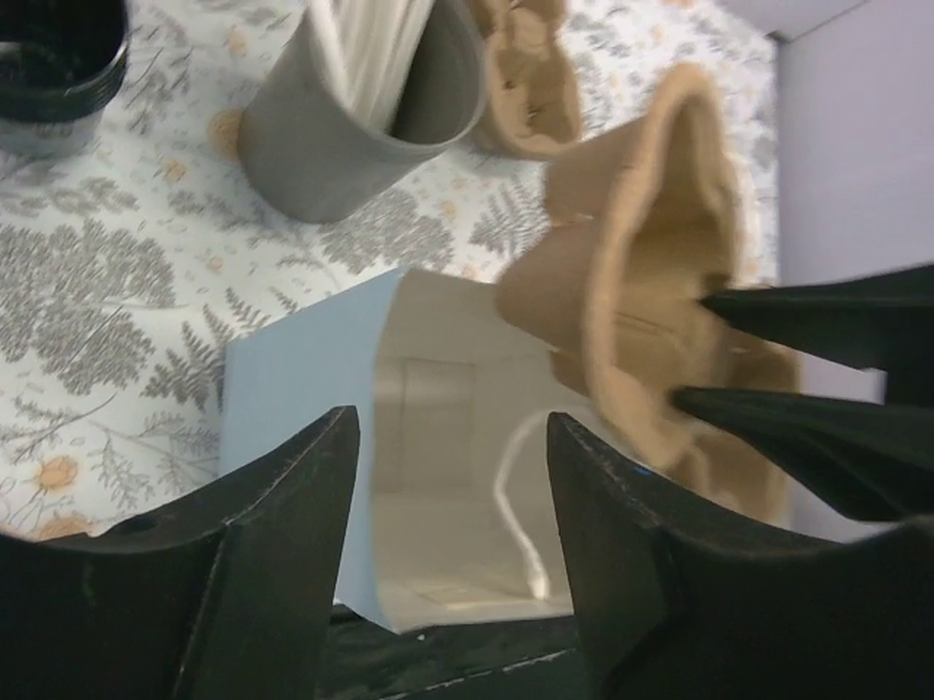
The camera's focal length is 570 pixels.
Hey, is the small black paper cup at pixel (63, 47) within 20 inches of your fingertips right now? Yes
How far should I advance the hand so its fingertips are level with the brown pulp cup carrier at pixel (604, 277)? 1.0 centimetres
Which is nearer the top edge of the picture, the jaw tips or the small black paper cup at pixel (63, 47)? The small black paper cup at pixel (63, 47)
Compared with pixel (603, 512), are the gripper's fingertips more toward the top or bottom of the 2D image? Top
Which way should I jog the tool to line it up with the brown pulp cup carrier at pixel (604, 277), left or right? Right
